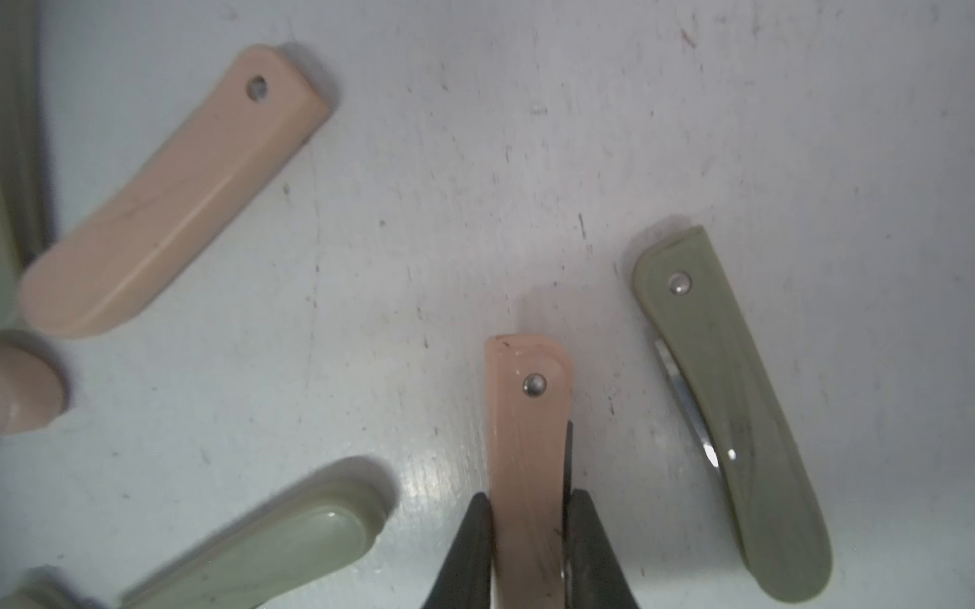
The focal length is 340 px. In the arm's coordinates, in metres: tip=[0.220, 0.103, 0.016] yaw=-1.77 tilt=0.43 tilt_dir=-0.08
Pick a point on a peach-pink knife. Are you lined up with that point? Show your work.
Peach-pink knife: at (531, 423)
Spot straight below the gripper: (516, 509)
Offset right in the picture: about 0.004 m
Offset up in the picture: about 0.026 m
Picture right, in the arm's axes = (cos(yaw), sin(yaw)) = (cos(-1.77), sin(-1.77)) = (-0.198, -0.980)
Picture up, in the arm's axes = (-sin(yaw), cos(yaw)) = (0.980, -0.198)
Move = offset right * picture right + offset up * picture up = 0.004 * (-0.198, -0.980) + 0.026 * (0.980, -0.198) = (0.025, -0.009) m
Goal = tip + move = (0.220, 0.103) + (0.025, -0.009) = (0.245, 0.094) m
Length of the move = sqrt(0.025^2 + (-0.009)^2) = 0.027 m
Lined up (within 0.02 m)? 0.027 >= 0.02, so no
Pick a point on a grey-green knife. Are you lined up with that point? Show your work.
Grey-green knife: at (733, 423)
Spot straight below the gripper: (516, 509)
Offset right in the picture: about 0.054 m
Offset up in the picture: about 0.025 m
Picture right, in the arm's axes = (cos(yaw), sin(yaw)) = (cos(-1.77), sin(-1.77)) = (-0.198, -0.980)
Picture up, in the arm's axes = (-sin(yaw), cos(yaw)) = (0.980, -0.198)
Move = offset right * picture right + offset up * picture up = 0.054 * (-0.198, -0.980) + 0.025 * (0.980, -0.198) = (0.014, -0.058) m
Goal = tip + move = (0.220, 0.103) + (0.014, -0.058) = (0.234, 0.045) m
Length of the move = sqrt(0.014^2 + (-0.058)^2) = 0.060 m
Lined up (within 0.02 m)? 0.060 >= 0.02, so no
